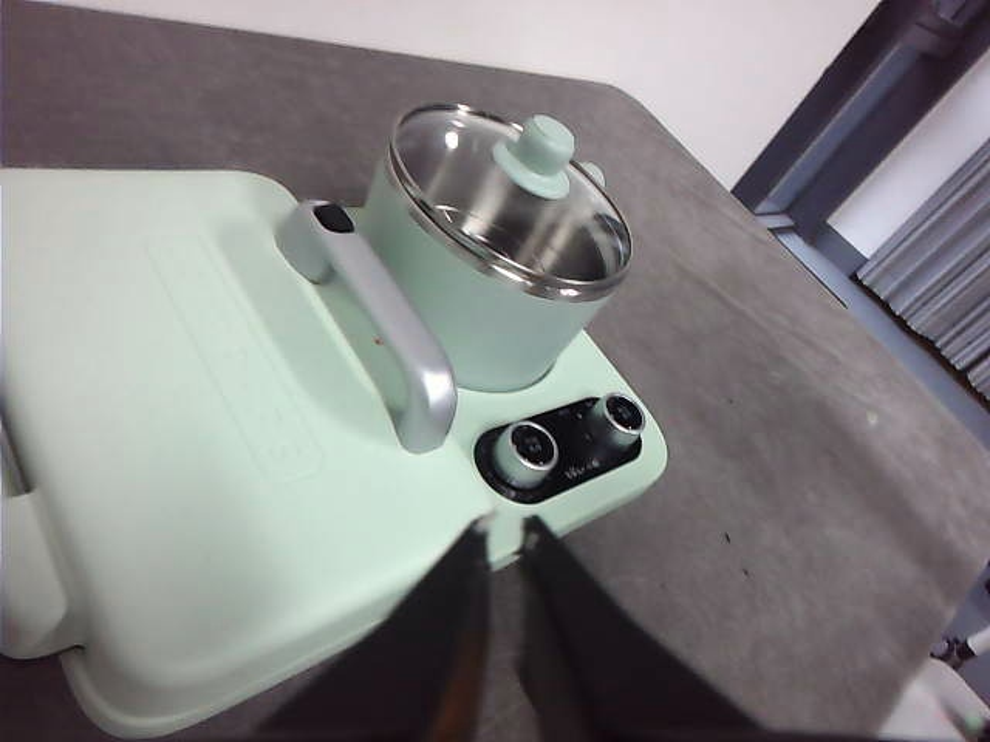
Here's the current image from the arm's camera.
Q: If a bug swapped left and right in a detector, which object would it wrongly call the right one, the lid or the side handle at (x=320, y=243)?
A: the side handle
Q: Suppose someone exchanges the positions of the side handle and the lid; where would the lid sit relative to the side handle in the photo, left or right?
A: left
